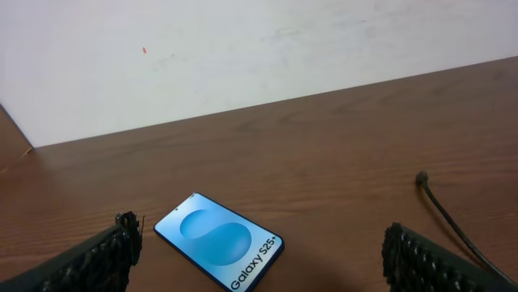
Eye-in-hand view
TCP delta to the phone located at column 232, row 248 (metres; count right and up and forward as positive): (-0.030, -0.153, +0.137)
